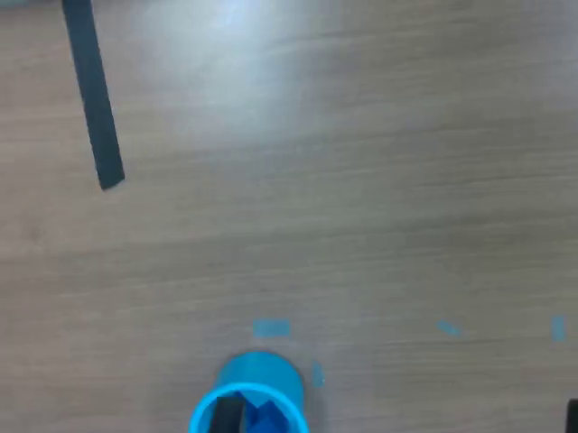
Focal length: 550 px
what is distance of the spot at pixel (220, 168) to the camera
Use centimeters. 47.5 cm
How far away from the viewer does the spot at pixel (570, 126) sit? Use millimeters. 447 mm
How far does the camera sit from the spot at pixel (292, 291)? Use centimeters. 49.9 cm
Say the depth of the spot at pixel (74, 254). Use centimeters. 50.5 cm
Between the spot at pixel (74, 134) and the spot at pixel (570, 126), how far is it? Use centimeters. 41.0 cm
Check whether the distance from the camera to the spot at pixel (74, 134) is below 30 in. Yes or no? Yes
